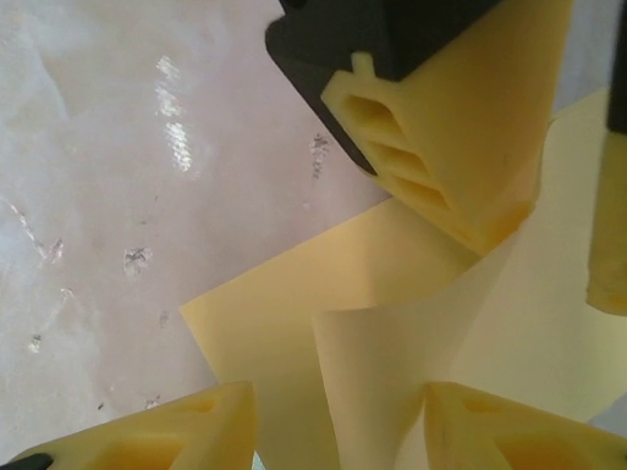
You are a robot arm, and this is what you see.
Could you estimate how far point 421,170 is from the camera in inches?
around 3 inches
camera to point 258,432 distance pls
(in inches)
around 5 inches
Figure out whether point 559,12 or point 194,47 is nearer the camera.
point 559,12
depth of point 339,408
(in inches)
around 5 inches
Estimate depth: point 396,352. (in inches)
around 5 inches
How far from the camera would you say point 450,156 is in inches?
around 3 inches
